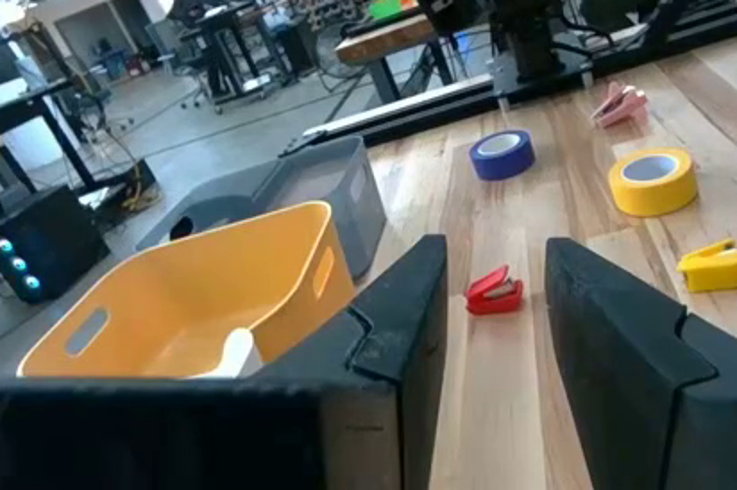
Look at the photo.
sideways offset the grey bin located at 344,179 vs gripper
[a] 10 cm left
[b] 10 cm right
a

What is the projected distance from the fingertips to the grey bin located at 344,179 along the approach direction?
[a] 8 cm
[b] 37 cm
[c] 22 cm
[d] 14 cm
b

